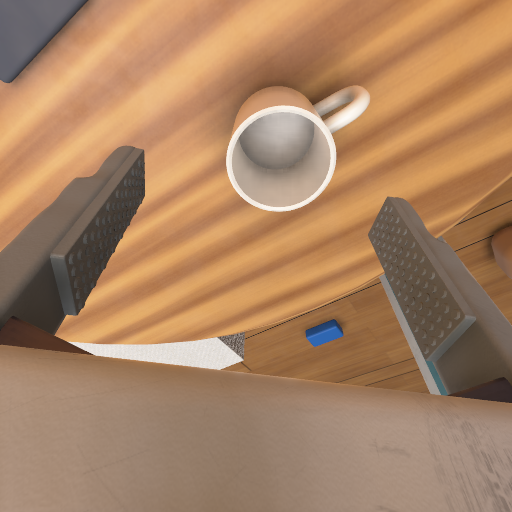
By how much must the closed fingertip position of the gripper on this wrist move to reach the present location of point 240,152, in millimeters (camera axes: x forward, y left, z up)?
(144, 18, 66)

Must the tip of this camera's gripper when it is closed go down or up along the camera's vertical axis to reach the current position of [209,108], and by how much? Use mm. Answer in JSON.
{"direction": "up", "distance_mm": 103}

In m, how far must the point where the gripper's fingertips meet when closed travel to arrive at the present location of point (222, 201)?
0.203

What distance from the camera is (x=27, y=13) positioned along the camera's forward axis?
0.767ft

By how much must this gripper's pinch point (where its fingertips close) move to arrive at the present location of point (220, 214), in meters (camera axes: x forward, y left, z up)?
(0.207, 0.043, 0.018)

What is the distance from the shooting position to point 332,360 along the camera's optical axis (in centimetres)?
193.8

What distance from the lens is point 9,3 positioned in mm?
230

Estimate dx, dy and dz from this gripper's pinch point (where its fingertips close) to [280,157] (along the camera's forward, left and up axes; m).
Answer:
(0.161, -0.019, 0.066)

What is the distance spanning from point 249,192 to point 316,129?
8.3 centimetres

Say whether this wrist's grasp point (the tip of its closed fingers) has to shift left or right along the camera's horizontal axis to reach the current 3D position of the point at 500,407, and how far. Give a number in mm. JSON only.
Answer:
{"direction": "right", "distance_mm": 36}

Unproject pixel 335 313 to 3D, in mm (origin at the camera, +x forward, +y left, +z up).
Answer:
(1677, -412, -298)

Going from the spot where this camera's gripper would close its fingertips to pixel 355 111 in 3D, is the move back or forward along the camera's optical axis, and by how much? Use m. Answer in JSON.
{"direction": "forward", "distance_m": 0.078}

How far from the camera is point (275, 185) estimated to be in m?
0.287

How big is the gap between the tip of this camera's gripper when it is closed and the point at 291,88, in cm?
17.0

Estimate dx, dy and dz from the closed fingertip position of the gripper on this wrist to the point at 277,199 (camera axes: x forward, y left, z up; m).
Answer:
(0.125, -0.013, 0.020)

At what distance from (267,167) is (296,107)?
0.329ft

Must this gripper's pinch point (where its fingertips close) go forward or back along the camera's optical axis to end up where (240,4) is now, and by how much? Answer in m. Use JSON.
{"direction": "forward", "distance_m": 0.095}

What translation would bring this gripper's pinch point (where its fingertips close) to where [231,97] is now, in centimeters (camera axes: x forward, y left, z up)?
(13.4, 2.5, 11.0)

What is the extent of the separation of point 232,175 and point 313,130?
0.324 feet

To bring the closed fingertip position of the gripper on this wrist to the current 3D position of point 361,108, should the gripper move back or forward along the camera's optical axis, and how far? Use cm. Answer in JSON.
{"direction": "forward", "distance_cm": 7.9}
